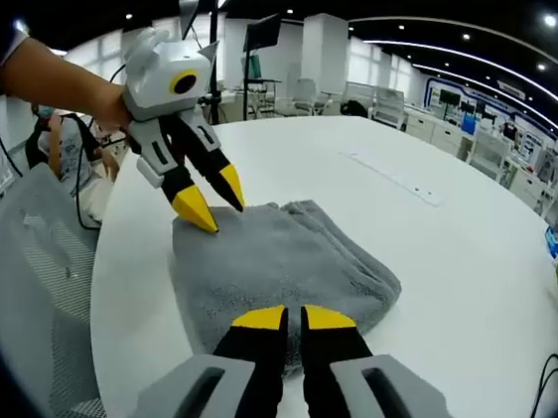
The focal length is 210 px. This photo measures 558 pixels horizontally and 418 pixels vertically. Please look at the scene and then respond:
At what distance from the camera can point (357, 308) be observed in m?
0.144

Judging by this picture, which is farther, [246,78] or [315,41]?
[315,41]

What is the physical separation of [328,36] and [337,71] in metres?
0.858

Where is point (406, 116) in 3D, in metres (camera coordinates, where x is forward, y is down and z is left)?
(2.205, -1.230, -1.654)

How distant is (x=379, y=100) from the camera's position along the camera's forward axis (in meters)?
2.379

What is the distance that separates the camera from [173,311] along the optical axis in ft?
0.567

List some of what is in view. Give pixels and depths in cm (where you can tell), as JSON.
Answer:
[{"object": "grey mesh chair", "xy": [29, 279]}, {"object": "grey towel", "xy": [277, 264], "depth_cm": 18.4}, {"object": "white round table", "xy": [456, 259], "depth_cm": 22.4}]

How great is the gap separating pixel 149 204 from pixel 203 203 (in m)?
0.211

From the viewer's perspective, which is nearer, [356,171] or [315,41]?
[356,171]

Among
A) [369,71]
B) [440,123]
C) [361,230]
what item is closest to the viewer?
[361,230]

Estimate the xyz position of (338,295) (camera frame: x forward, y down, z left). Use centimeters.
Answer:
(15.9, 7.1, -4.8)

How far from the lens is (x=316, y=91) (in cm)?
307.2

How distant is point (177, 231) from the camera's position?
203mm

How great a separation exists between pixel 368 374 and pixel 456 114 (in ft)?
20.462

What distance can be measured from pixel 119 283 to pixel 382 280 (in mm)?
291

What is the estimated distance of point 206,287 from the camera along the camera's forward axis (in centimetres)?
16.4

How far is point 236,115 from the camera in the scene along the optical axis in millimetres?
2236

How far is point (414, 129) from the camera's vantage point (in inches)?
84.85
